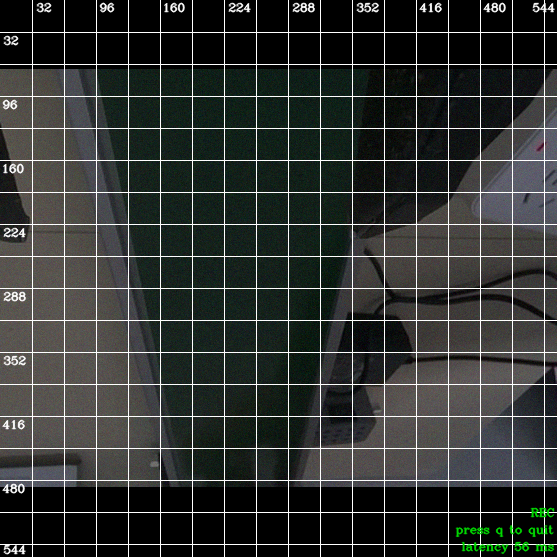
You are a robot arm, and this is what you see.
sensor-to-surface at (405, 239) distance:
0.329 metres
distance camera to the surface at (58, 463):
0.501 metres
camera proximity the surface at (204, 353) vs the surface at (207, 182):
The surface at (207, 182)
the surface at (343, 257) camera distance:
0.211 metres
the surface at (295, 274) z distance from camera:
0.213 metres
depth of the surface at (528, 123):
0.243 metres
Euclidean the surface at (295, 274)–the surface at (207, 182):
0.061 metres
